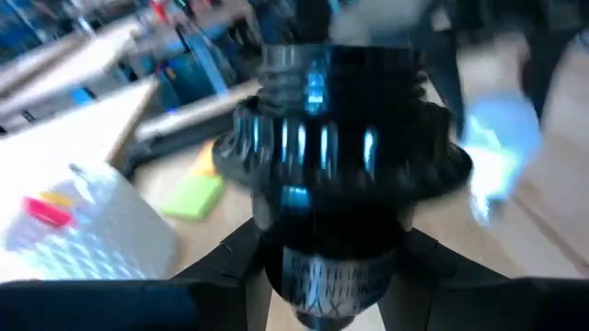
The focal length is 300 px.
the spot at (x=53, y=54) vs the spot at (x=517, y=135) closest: the spot at (x=517, y=135)
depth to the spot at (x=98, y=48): 2276 mm
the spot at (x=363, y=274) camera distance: 68 mm
